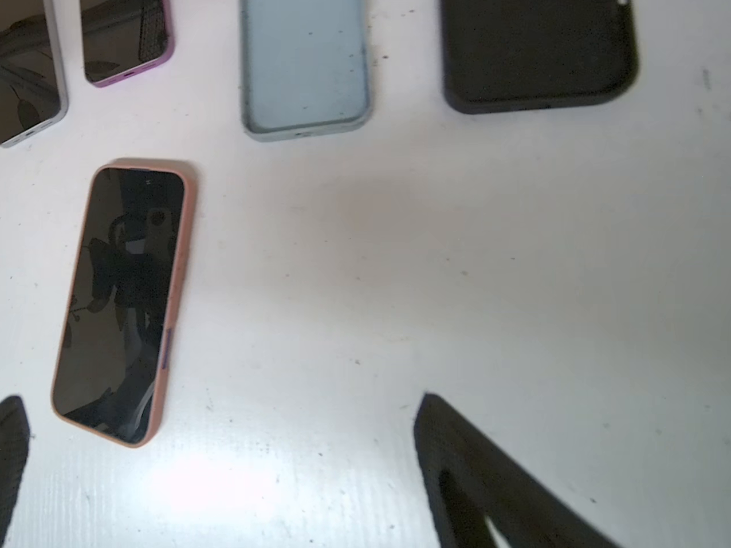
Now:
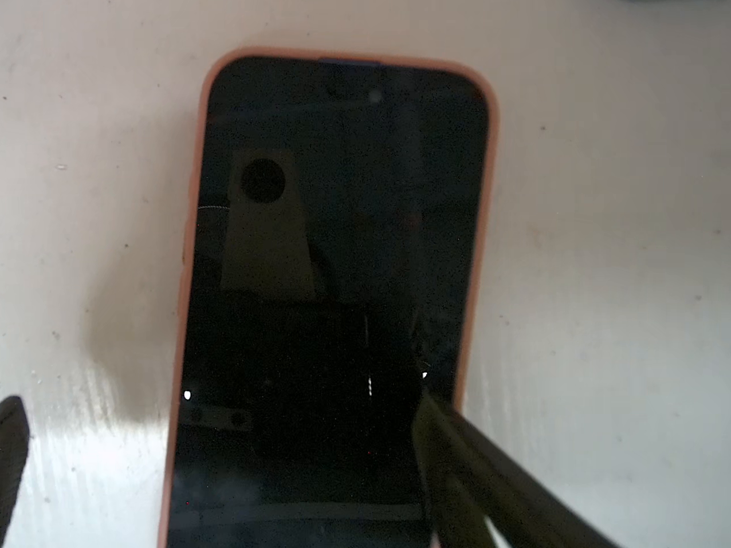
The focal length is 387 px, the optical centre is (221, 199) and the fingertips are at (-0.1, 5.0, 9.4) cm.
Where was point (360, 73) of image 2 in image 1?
[140, 174]
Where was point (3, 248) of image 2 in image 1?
[23, 246]
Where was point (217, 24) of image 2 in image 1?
[106, 154]
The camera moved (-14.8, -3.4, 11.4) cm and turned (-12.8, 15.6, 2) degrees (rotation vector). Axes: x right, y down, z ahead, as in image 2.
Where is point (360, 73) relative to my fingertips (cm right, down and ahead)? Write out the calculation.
In image 1: (140, 174)
Lens distortion: small
Corrected for the turn = (140, 174) rotated by (12.8, -15.6, -2) degrees = (11, 82)
Parallax in x = 11 - 360 = -349 px
Pixels from centre = 11 - 221 = -210 px
Depth = (focal length * move right - pixels from centre * move ahead) / parallax = (387 * (-14.8) - (-210) * 11.4) / (-349) = (-5727.6 - (-2394)) / (-349) = -3333.6 / (-349) = 9.6 cm
Right of the camera: about 3.4 cm
Down from the camera: about -2.9 cm
Offset = (right, down, depth) - fingertips = (3.4, -2.9, 9.6) - (-0.1, 5.0, 9.4) = (3.5, -7.9, 0.2) cm
Is that point where the fingertips would close? no
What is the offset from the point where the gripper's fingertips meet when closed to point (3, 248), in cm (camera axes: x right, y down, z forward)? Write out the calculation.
In image 1: (23, 246)
Lens distortion: small
Corrected for the turn = (23, 246) rotated by (12.8, -15.6, -2) degrees = (-134, 170)
Parallax in x = -134 - 3 = -137 px
Pixels from centre = -134 - 221 = -355 px
Depth = (focal length * move right - pixels from centre * move ahead) / parallax = (387 * (-14.8) - (-355) * 11.4) / (-137) = (-5727.6 - (-4047)) / (-137) = -1680.6 / (-137) = 12.3 cm
Right of the camera = (x - centre x) * depth / focal length = (3 - 221) * 12.3 / 387 = -6.9 cm
Down from the camera = (y - centre y) * depth / focal length = (248 - 199) * 12.3 / 387 = 1.6 cm
Offset = (right, down, depth) - fingertips = (-6.9, 1.6, 12.3) - (-0.1, 5.0, 9.4) = (-6.8, -3.4, 2.9) cm
Is that point where the fingertips would close? no
